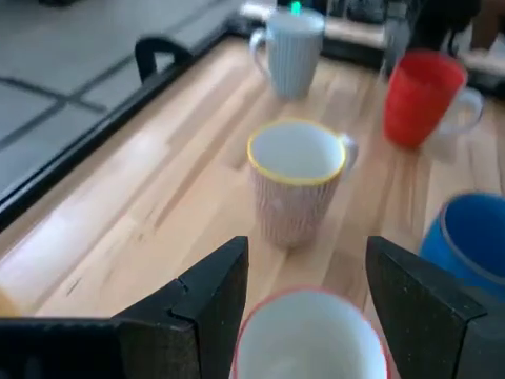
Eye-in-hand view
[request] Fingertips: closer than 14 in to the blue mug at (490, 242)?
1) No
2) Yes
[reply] 2
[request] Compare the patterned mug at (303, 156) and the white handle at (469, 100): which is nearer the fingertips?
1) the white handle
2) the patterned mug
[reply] 2
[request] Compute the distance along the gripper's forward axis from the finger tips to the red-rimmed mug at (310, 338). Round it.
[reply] 3 in
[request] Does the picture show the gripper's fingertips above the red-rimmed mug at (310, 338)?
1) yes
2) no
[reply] 1
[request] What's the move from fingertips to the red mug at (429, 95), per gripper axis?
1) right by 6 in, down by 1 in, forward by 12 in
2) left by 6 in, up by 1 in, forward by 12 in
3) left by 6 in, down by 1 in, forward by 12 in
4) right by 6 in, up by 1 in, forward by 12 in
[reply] 4
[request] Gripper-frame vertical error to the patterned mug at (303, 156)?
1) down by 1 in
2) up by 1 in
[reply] 1
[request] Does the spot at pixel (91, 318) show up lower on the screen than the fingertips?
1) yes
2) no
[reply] 1
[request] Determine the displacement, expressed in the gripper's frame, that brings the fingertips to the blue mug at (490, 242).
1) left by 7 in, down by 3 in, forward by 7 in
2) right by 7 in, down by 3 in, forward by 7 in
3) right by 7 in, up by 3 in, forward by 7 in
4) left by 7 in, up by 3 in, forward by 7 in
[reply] 2
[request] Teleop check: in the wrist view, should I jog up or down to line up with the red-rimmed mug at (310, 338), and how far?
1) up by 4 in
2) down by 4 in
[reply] 2
